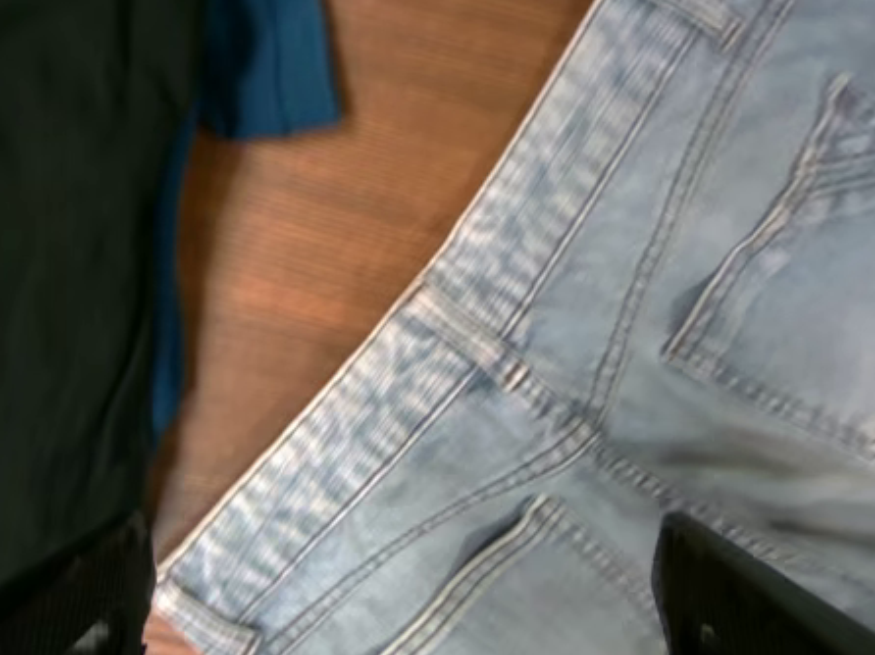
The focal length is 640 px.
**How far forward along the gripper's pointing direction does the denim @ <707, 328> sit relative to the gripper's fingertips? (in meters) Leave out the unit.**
0.168

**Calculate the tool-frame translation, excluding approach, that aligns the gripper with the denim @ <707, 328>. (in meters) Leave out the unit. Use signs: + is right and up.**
[0.126, -0.049]

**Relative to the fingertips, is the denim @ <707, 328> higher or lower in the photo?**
higher

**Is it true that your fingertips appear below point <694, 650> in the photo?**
no

